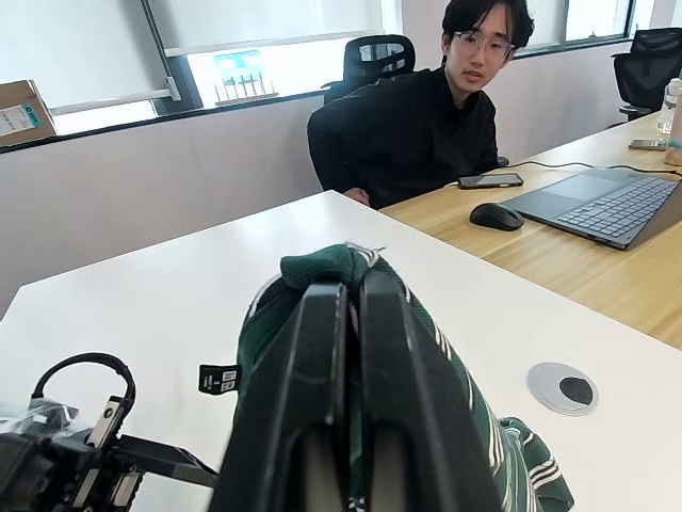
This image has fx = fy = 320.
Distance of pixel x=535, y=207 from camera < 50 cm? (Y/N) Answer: N
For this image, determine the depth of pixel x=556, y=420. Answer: Its depth is about 28.7 cm.
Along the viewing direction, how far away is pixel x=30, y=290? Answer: Its depth is about 66.4 cm.
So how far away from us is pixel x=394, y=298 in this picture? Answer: It's 7.9 cm away.
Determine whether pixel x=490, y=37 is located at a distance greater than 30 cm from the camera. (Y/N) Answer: Y
